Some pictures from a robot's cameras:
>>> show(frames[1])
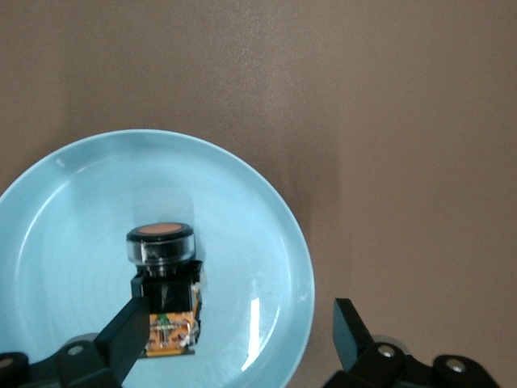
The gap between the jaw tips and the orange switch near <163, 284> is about 4.4 cm.
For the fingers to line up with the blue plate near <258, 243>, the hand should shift 0.9 cm right.
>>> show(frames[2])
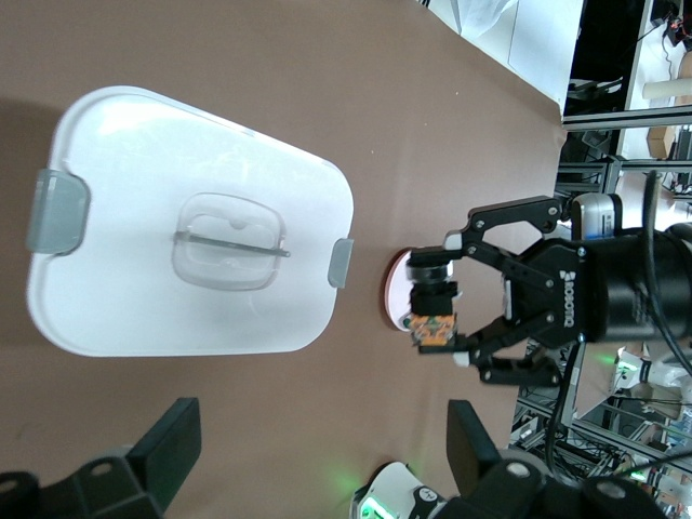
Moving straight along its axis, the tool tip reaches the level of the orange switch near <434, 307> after 17.2 cm.
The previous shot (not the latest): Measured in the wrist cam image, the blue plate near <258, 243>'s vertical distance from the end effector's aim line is 3.2 cm up.
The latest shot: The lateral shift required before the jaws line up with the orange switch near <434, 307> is 7.7 cm right.
